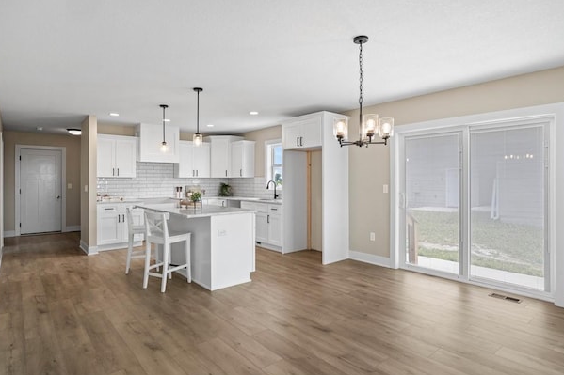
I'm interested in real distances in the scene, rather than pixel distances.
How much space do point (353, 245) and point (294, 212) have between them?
1.26 m

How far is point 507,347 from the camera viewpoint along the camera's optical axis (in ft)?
9.02

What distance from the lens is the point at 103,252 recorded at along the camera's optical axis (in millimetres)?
6253

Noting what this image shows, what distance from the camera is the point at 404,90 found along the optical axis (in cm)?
449

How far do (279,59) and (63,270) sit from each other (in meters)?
4.32

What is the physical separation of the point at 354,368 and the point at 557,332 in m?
1.95

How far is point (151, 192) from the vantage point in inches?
302

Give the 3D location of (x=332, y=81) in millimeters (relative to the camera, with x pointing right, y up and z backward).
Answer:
(599, 1257, -4102)

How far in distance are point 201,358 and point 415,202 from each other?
3610mm

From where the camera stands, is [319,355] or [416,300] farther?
[416,300]

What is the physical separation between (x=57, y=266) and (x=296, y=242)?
152 inches

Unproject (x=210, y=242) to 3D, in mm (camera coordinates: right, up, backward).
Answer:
(-849, -646, -4118)

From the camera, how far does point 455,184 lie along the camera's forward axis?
453 cm

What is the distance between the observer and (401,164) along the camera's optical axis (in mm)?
5085

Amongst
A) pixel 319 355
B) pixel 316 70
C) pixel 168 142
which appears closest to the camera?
pixel 319 355

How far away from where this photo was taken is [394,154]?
5.05m

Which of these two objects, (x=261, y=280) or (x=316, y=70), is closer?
(x=316, y=70)

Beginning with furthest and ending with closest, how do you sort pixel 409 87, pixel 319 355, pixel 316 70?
pixel 409 87
pixel 316 70
pixel 319 355

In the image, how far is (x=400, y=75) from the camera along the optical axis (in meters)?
3.87

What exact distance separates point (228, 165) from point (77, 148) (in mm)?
4093

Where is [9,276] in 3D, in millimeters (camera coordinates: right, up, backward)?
(-3673, -1206, -4657)

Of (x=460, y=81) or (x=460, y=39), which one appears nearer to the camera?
(x=460, y=39)

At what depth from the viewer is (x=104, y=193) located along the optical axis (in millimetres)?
7119
